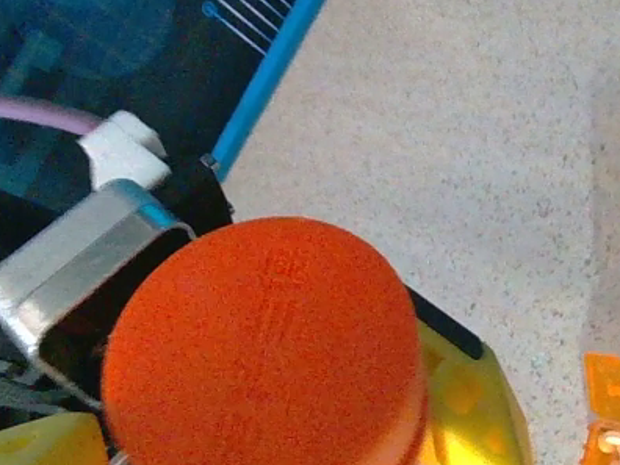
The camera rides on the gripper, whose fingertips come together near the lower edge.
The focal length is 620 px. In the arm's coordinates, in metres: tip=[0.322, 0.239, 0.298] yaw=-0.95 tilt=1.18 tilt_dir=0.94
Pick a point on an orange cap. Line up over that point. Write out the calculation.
Orange cap: at (263, 382)
Spot straight below the gripper: (363, 443)
Gap right in the picture ≈ -0.003 m
Gap up in the picture ≈ 0.005 m
Picture right, in the arm's axes = (cos(yaw), sin(yaw)) = (cos(-0.95), sin(-0.95)) = (0.582, -0.813)
Picture up, in the arm's axes = (-sin(yaw), cos(yaw)) = (0.813, 0.582)
Move = gap right * picture right + gap up * picture up = -0.003 * (0.582, -0.813) + 0.005 * (0.813, 0.582) = (0.002, 0.005) m
New position = tip + move = (0.322, 0.239) + (0.002, 0.005) = (0.324, 0.244) m
Length of the move = sqrt(0.002^2 + 0.005^2) = 0.005 m
Lined up already (within 0.02 m)? 0.005 < 0.02, so yes
